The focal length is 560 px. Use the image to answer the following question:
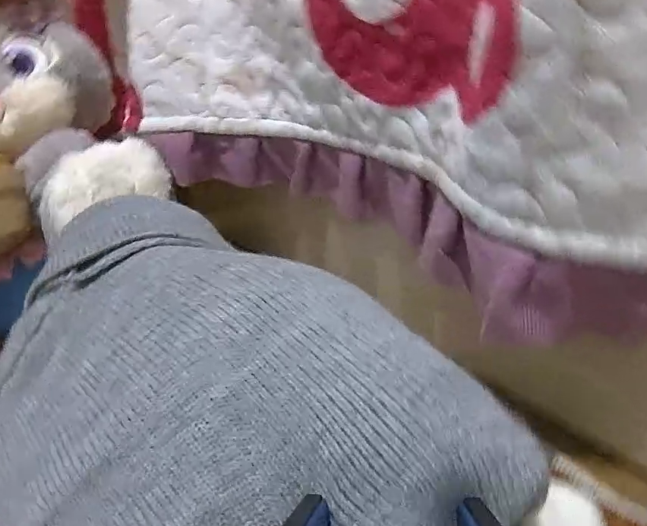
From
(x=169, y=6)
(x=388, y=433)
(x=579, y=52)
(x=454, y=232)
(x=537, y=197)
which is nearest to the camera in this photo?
(x=388, y=433)

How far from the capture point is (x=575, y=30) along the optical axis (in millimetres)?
188

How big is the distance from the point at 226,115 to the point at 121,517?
0.36m

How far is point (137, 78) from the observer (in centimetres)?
44.5

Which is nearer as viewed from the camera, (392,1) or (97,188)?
(392,1)

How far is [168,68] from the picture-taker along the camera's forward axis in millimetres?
439

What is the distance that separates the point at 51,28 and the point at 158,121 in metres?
0.20

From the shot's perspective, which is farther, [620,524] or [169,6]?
[169,6]

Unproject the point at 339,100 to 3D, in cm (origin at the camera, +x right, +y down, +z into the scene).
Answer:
(0.8, -10.8, 36.7)

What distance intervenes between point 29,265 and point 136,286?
1.084ft

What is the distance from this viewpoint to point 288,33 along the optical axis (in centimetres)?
38.7

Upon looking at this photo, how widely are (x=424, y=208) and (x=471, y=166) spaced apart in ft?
0.26

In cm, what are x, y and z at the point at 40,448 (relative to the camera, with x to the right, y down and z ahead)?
(-9.8, 5.7, 16.9)

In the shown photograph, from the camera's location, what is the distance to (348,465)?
130mm

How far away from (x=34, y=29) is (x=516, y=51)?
0.49 meters

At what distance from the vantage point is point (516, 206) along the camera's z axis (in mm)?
233

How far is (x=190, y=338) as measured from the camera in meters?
0.18

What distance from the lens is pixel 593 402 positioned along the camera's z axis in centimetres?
28.7

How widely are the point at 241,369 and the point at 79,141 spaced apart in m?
0.40

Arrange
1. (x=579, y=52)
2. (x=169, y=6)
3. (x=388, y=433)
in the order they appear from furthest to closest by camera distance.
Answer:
(x=169, y=6) > (x=579, y=52) > (x=388, y=433)

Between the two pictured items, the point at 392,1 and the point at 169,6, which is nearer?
the point at 392,1

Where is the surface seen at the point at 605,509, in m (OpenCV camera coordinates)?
(0.150, 0.127, 0.255)

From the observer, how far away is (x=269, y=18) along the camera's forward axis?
397mm
